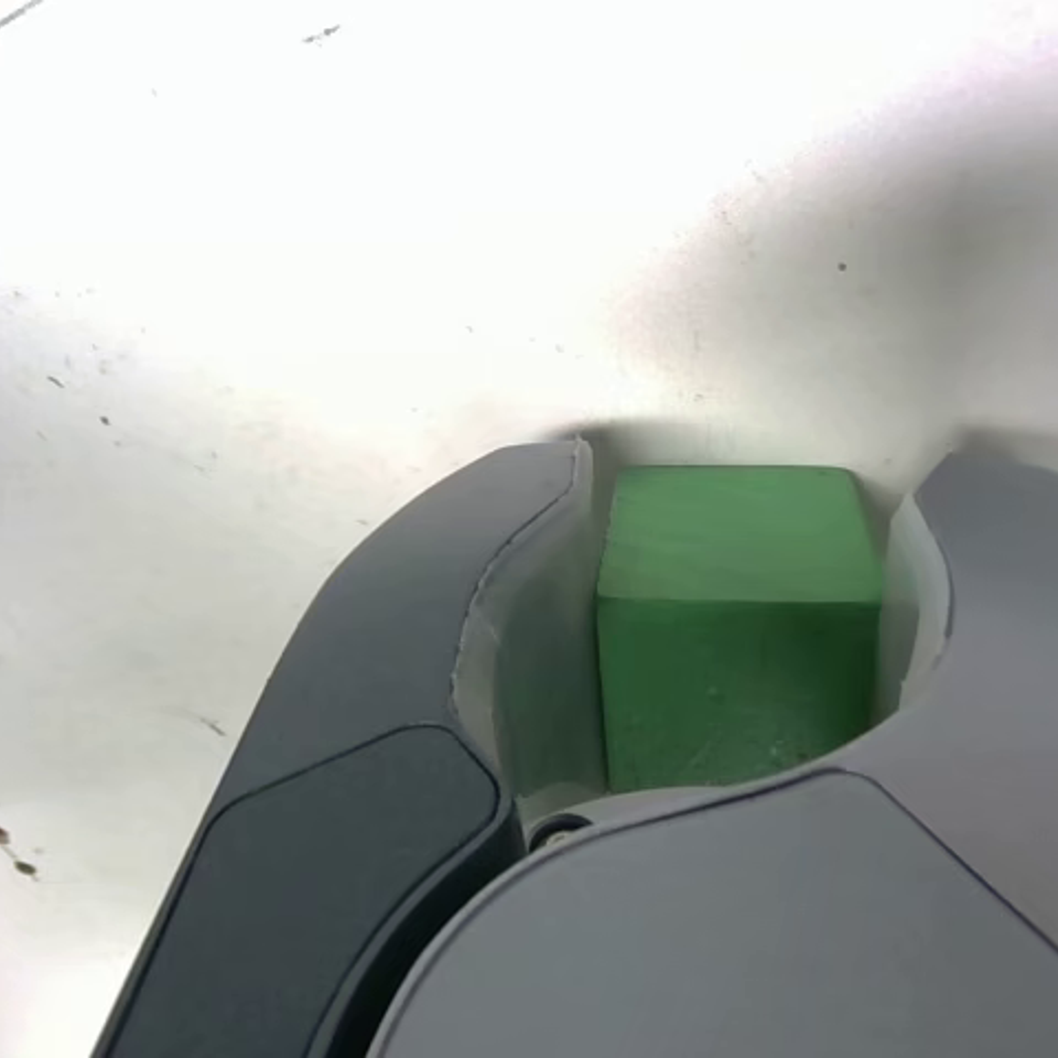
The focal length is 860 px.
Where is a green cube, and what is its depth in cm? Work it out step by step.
Position in the image: (739, 571)
Edges: (598, 629), (876, 629)
Size in the image = 876 - 598 = 278 px
Physical size: about 3.7 cm
Depth = focal length * physical size / size in the image = 860 * 3.7 / 278 = 11.4 cm
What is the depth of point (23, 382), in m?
0.167
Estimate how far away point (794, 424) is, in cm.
14.5
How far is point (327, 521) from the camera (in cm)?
17.3
